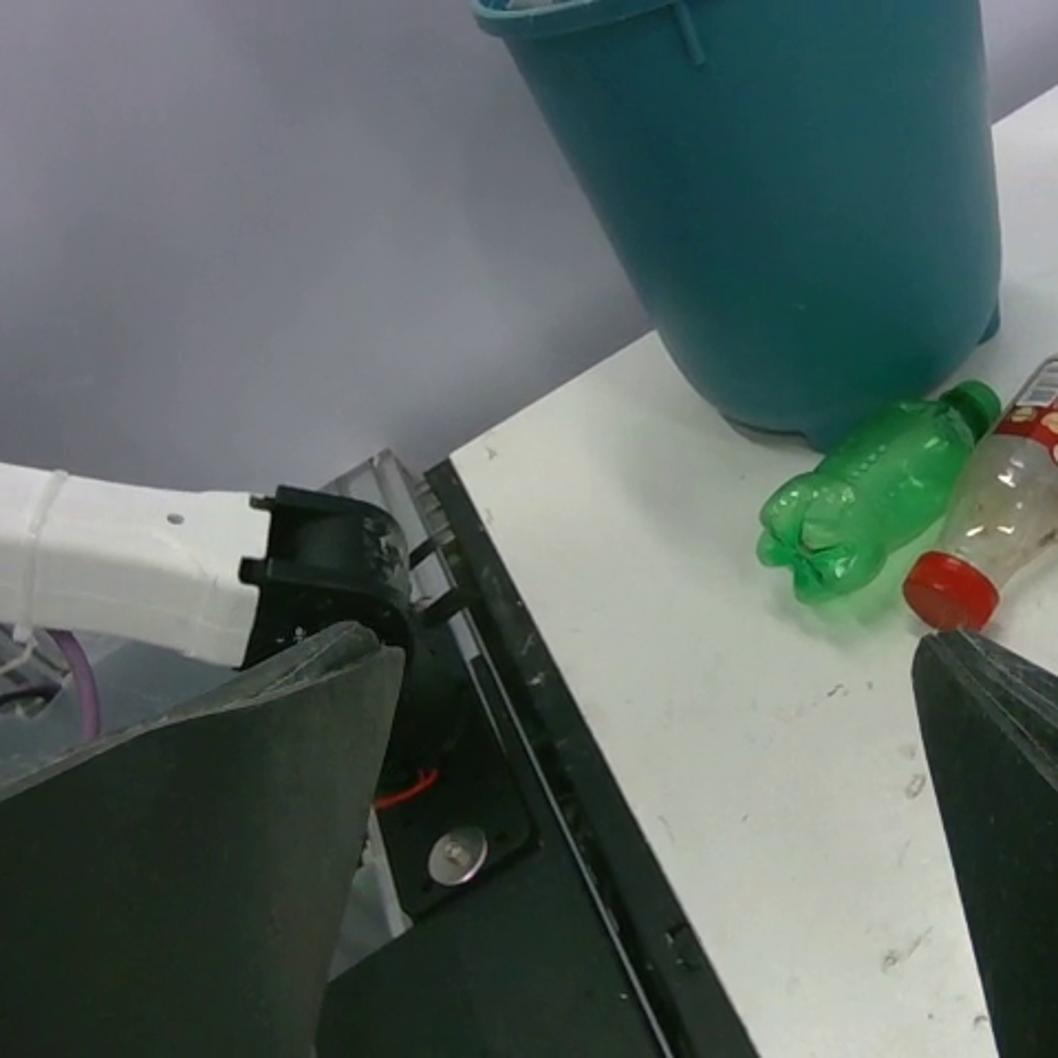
With respect to the teal bin at (765, 122), what is the relative position of the green bottle at (851, 508) along the camera's left/right, up/down and forward/back axes?
Options: right: 1.7 inches, then up: 6.3 inches, then forward: 1.5 inches | left: 1.7 inches, then down: 6.3 inches, then forward: 1.5 inches | left: 1.7 inches, then up: 6.3 inches, then forward: 1.5 inches | right: 1.7 inches, then down: 6.3 inches, then forward: 1.5 inches
right: 1.7 inches, then down: 6.3 inches, then forward: 1.5 inches

Hey, quick question: would the green bottle be narrow enough for the gripper if the fingers open to 1.7 inches?
Options: No | Yes
No

